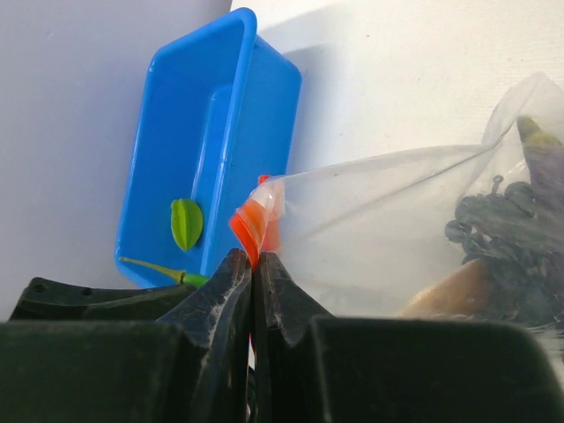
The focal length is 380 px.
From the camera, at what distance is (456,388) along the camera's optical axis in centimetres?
3.1

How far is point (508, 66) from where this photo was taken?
0.35m

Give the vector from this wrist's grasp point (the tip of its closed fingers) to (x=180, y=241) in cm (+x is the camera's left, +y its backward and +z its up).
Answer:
(16.8, -51.0, -3.6)

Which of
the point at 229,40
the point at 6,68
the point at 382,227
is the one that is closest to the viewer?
the point at 382,227

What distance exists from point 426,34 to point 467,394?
456 mm

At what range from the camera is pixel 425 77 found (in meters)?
0.41

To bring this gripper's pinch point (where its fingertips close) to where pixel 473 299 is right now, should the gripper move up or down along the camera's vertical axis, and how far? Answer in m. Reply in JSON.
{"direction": "down", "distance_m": 0.056}

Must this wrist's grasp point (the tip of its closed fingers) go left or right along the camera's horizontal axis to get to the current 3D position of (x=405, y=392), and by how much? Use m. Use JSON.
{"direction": "right", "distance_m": 0.021}

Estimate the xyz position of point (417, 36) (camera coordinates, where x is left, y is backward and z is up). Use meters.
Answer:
(-0.147, -0.421, 0.191)

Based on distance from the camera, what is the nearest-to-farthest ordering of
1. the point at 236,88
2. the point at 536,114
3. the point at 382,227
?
the point at 536,114 → the point at 382,227 → the point at 236,88

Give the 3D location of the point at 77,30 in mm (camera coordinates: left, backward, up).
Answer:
(349, -621, 309)

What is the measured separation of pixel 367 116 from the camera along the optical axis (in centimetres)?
45.6

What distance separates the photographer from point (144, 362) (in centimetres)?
3.5

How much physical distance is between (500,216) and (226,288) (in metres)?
0.30

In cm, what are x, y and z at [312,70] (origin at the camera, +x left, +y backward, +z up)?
(-4.2, -53.6, 19.9)

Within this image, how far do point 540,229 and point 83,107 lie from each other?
2.239 feet

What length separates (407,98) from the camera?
1.380 ft

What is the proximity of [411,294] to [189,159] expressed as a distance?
1.601 feet

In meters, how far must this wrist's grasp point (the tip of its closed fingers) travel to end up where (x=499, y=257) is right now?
0.25

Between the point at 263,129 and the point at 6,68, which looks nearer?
the point at 263,129

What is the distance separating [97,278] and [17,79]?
0.38m

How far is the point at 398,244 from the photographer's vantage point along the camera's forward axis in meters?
0.38

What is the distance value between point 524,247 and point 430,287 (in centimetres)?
8.2

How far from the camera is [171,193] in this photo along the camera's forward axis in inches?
27.27

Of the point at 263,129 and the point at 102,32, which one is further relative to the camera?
the point at 102,32

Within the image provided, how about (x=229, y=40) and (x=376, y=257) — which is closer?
(x=376, y=257)

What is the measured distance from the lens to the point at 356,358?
0.03 meters
